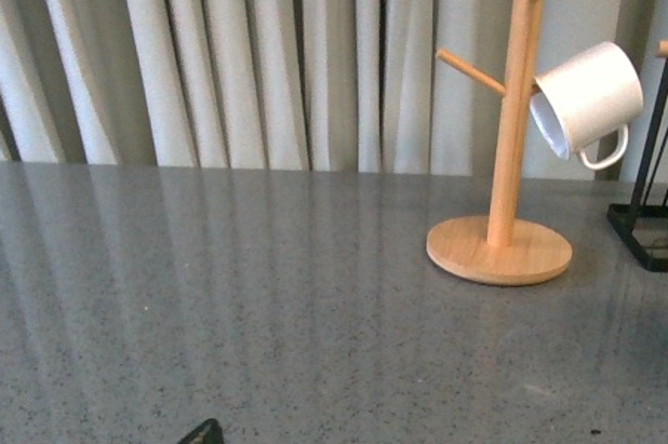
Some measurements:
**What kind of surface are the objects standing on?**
A smooth, speckled grey surface

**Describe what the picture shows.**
A white mug hangs from a wooden stand on a speckled grey surface, with pale curtains behind and part of a black frame at the right.

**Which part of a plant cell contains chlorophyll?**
The chloroplast

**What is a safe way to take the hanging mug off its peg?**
Grip it firmly and slide it off gently

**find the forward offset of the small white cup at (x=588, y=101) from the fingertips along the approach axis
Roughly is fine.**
Around 15 inches

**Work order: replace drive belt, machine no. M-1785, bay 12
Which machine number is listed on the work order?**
The machine number is M-1785.

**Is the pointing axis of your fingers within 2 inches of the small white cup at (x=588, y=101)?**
Nope

